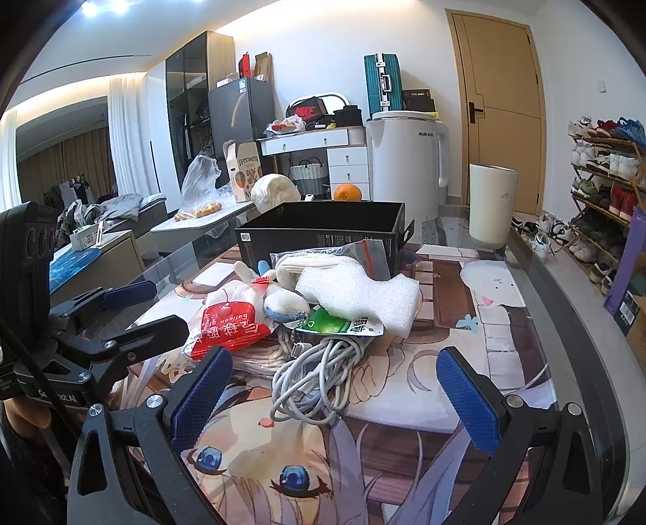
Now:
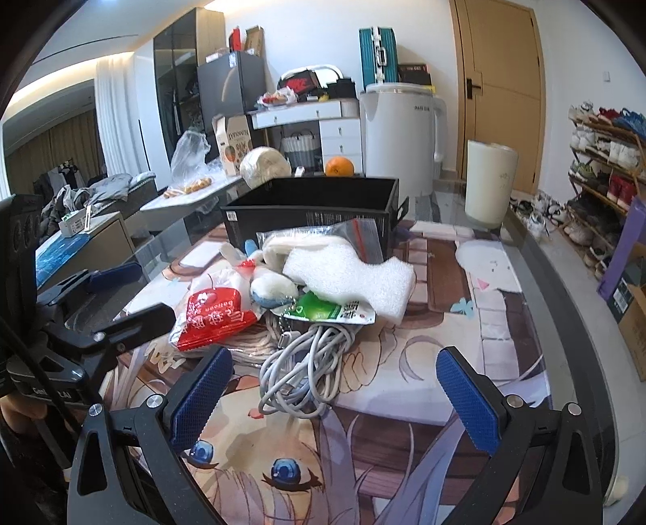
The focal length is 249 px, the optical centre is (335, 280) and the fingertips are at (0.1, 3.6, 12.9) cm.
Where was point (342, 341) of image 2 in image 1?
[352, 355]
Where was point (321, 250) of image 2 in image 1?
[332, 269]
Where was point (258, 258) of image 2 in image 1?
[271, 277]
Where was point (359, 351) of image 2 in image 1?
[368, 365]
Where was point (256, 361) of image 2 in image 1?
[268, 372]
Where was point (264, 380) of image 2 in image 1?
[276, 388]
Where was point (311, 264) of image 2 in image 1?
[323, 282]
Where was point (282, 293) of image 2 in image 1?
[295, 309]
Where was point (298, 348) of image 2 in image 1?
[310, 358]
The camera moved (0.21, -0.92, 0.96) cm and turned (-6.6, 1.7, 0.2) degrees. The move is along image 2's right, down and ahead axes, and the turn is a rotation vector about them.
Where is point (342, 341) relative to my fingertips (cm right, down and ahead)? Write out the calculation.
Same point in image 1: (352, 355)
Lens distortion: small
Without the rotation = (352, 355) rotated by (6.6, -1.7, -0.2) degrees = (344, 324)
Shift in y = 324 - 341 = -17 px
Pixels from centre = 324 - 280 = 44 px
Depth = (focal length * move down - pixels from centre * move ahead) / shift = (249 * (-0.92) - 44 * 0.96) / (-17) = (-229.08 - 42.24) / (-17) = -271.32 / (-17) = 16.0 cm
Right of the camera = (x - centre x) * depth / focal length = (342 - 335) * 16.0 / 249 = 0.4 cm
Down from the camera = (y - centre y) * depth / focal length = (341 - 280) * 16.0 / 249 = 3.9 cm
From the fingertips = (right, down, depth) - fingertips = (0.4, 3.9, 16.0) - (0.1, 3.6, 12.9) = (0.3, 0.3, 3.1) cm
Would the fingertips close on that exact spot? no
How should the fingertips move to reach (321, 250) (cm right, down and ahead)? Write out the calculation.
Same point in image 1: (332, 269)
Lens distortion: small
Without the rotation = (332, 269) rotated by (6.6, -1.7, -0.2) degrees = (324, 240)
Shift in y = 240 - 250 = -10 px
Pixels from centre = 240 - 280 = -40 px
Depth = (focal length * move down - pixels from centre * move ahead) / shift = (249 * (-0.92) - (-40) * 0.96) / (-10) = (-229.08 - (-38.4)) / (-10) = -190.68 / (-10) = 19.1 cm
Right of the camera = (x - centre x) * depth / focal length = (321 - 335) * 19.1 / 249 = -1.1 cm
Down from the camera = (y - centre y) * depth / focal length = (250 - 280) * 19.1 / 249 = -2.3 cm
From the fingertips = (right, down, depth) - fingertips = (-1.1, -2.3, 19.1) - (0.1, 3.6, 12.9) = (-1.2, -5.9, 6.2) cm
Would the fingertips close on that exact spot? no
